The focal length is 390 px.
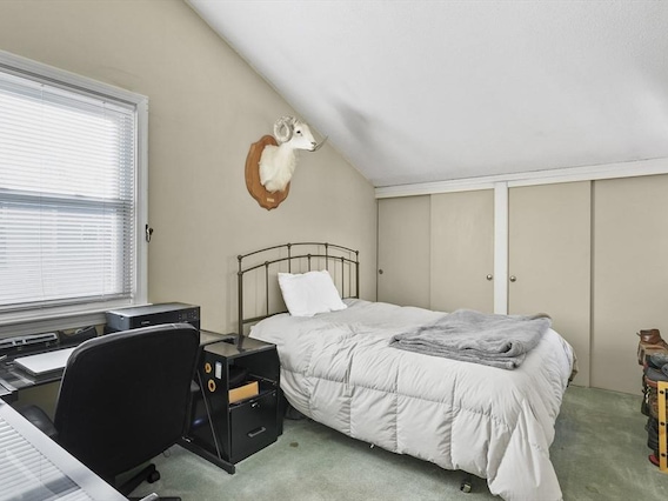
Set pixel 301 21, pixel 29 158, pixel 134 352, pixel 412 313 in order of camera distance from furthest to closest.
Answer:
pixel 412 313 > pixel 301 21 > pixel 29 158 > pixel 134 352

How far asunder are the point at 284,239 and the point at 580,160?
2.75 m

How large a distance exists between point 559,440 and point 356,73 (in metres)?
2.97

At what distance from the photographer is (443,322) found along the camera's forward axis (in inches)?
111

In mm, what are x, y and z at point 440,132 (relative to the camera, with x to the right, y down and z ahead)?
(965, -1067, 3514)

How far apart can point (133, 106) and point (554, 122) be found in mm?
3032

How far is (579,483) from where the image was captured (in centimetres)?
205

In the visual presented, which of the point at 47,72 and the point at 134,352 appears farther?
the point at 47,72

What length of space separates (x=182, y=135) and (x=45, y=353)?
1.60 meters

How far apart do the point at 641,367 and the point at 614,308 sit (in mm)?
525

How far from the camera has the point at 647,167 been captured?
125 inches

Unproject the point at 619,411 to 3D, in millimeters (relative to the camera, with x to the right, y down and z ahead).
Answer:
(2207, 1241, 2950)

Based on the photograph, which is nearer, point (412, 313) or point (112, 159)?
point (112, 159)

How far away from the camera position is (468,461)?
74.1 inches

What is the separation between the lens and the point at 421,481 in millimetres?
2097

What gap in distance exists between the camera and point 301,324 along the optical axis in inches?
116

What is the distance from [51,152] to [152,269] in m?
0.86

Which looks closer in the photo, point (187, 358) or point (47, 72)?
point (187, 358)

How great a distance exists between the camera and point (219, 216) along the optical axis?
120 inches

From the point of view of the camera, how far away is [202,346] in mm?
2350

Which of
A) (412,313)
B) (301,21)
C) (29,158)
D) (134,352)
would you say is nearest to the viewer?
(134,352)

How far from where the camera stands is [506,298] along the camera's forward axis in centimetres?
391

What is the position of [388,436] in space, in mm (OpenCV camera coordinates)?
(307, 1036, 2176)
